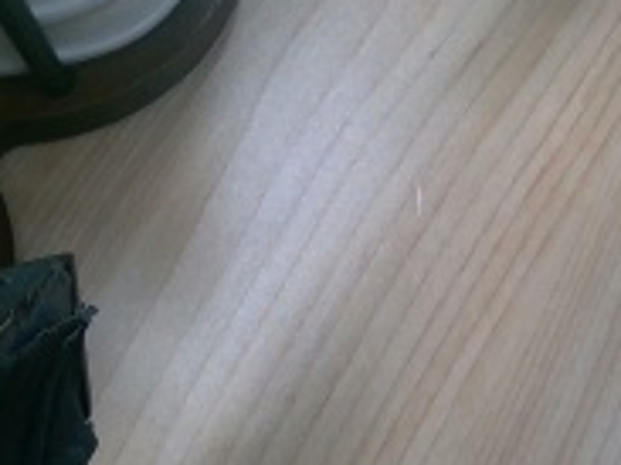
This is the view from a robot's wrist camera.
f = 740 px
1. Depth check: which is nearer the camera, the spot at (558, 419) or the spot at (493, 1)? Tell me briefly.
the spot at (558, 419)
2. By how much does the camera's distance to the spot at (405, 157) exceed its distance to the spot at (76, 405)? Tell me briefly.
About 8.5 cm.
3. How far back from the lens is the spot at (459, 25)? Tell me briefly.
Approximately 19.2 cm.
